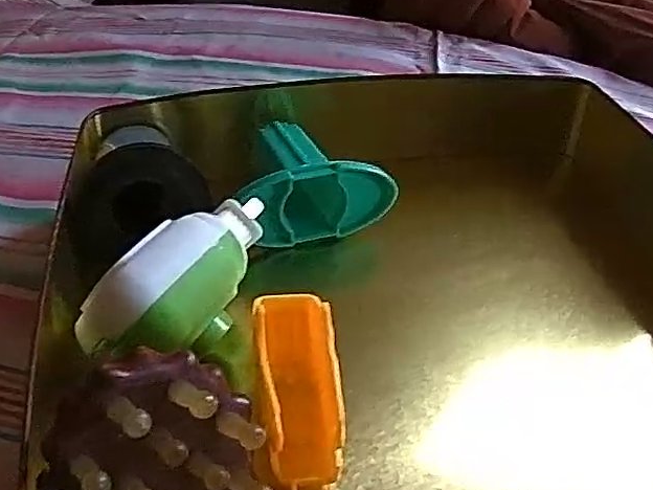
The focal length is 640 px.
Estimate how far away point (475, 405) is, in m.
0.234
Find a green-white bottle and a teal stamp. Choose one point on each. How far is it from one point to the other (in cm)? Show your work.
Green-white bottle: pixel (174, 285), depth ≈ 20.5 cm
Teal stamp: pixel (325, 196), depth ≈ 28.5 cm
Offset in the image plane ≈ 7.1 cm
Depth offset = 28.5 - 20.5 = 8.0 cm
Straight-line distance = sqrt(offset in the image plane^2 + depth offset^2) = sqrt(7.1^2 + 8.0^2) = 10.7 cm
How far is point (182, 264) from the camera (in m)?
0.209
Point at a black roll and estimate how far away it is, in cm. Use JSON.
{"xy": [132, 206], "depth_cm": 27.1}
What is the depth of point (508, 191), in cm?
32.7
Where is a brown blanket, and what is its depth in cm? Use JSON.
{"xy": [629, 23], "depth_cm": 44.3}
